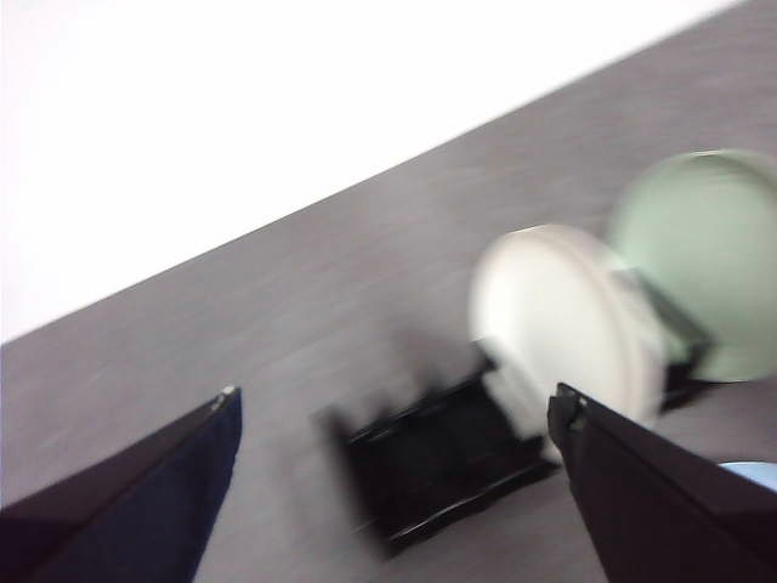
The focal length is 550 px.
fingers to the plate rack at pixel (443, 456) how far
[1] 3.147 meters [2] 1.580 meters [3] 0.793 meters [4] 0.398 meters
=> 4
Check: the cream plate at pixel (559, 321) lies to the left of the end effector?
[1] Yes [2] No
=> 2
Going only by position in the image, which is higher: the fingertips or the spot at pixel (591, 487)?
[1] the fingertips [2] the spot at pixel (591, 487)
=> 1
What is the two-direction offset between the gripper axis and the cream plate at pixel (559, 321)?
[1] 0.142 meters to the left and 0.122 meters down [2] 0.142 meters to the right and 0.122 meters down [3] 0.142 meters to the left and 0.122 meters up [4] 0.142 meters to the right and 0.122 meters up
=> 2
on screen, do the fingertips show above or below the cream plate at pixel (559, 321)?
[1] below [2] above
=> 1
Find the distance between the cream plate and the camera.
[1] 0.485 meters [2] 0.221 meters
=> 1
